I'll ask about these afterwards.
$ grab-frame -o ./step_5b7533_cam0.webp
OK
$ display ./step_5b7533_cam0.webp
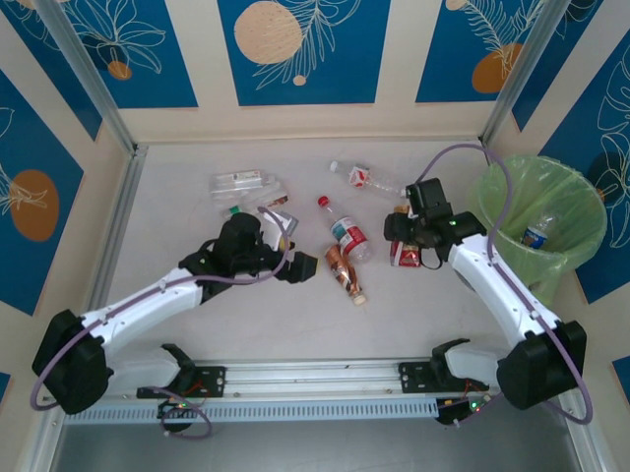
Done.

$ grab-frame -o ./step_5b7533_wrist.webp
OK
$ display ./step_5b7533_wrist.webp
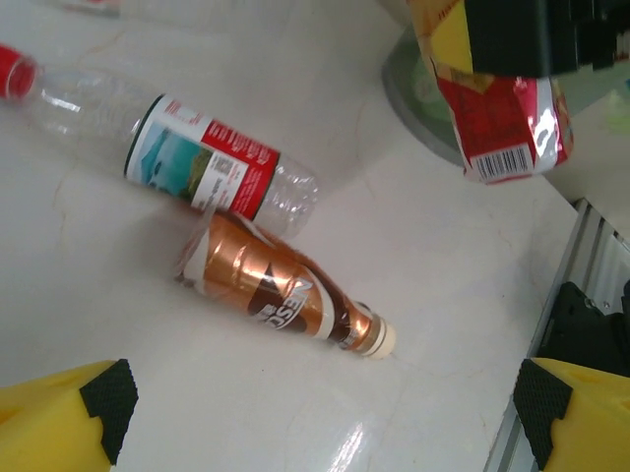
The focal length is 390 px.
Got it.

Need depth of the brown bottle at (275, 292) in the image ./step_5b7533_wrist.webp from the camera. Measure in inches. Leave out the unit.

9.2

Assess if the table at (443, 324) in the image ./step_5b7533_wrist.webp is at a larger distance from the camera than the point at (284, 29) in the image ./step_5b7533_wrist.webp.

No

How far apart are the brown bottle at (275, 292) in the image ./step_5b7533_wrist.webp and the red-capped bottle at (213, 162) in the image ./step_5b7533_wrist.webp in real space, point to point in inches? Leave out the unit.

3.8

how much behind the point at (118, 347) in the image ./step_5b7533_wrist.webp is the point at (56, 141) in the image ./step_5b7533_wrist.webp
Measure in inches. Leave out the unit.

1.6

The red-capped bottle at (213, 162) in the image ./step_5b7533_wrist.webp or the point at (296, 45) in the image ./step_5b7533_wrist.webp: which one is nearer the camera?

red-capped bottle at (213, 162) in the image ./step_5b7533_wrist.webp

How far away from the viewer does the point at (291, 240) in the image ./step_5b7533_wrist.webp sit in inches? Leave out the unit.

12.7

